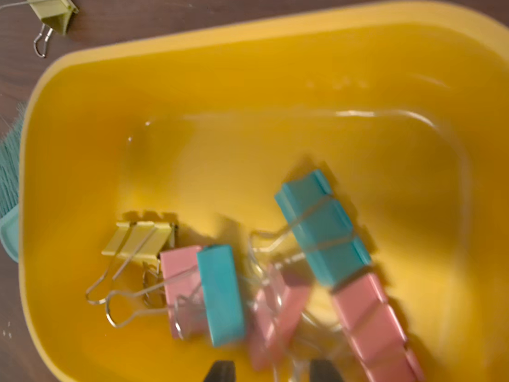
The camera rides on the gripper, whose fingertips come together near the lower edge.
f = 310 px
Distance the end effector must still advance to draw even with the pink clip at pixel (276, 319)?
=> Something like 6.3 centimeters.
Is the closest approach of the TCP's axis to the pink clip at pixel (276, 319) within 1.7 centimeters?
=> No
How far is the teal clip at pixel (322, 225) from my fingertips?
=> Looks like 8.3 centimeters.
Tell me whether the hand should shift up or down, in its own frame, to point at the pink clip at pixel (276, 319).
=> Shift down.
